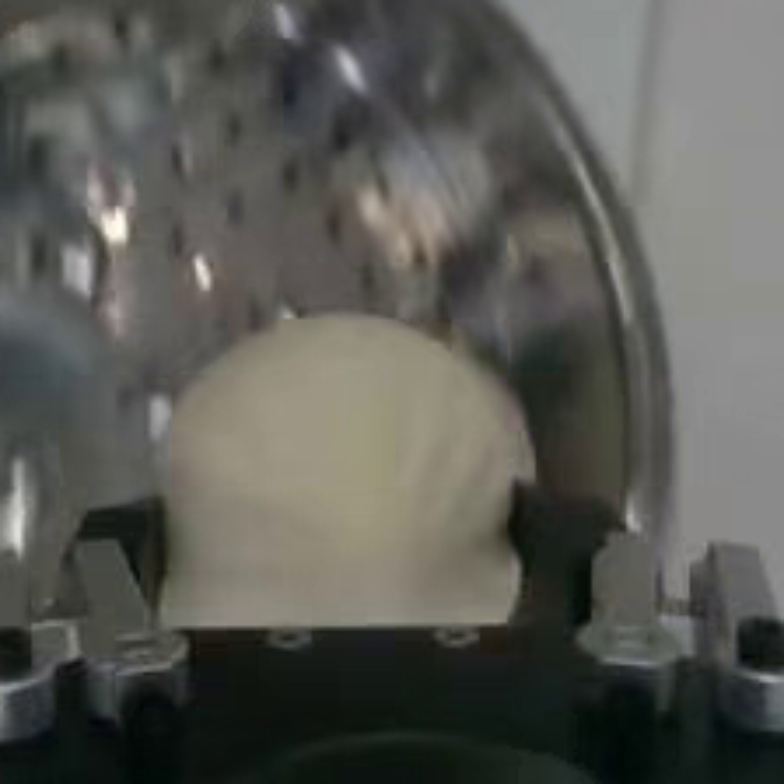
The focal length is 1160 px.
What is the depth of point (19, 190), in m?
0.352
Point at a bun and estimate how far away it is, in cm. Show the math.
Position in the image: (344, 467)
Edges: (169, 472), (533, 472)
Span in pixels = 533 - 169 = 364 px
Physical span: about 7.2 cm
Distance = focal length * physical span / span in pixels = 1160 * 7.2 / 364 = 22.9 cm
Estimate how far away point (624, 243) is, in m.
0.360
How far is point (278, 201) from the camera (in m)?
0.382
